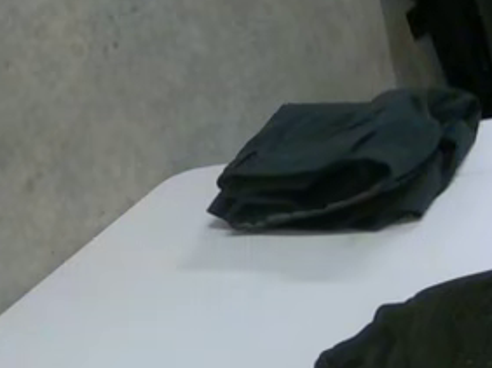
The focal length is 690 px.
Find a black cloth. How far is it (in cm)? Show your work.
Location: (351, 163)
Opposite edges: (223, 171), (468, 153)
Apparent size = √((468 - 223)² + (171 - 153)²) = 246 px
Actual size ≈ 23.3 cm
Distance = focal length · actual size / apparent size = 690 · 23.3 / 246 = 65.4 cm
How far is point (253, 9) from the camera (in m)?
1.267
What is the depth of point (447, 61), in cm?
197.8
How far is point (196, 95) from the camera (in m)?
1.097
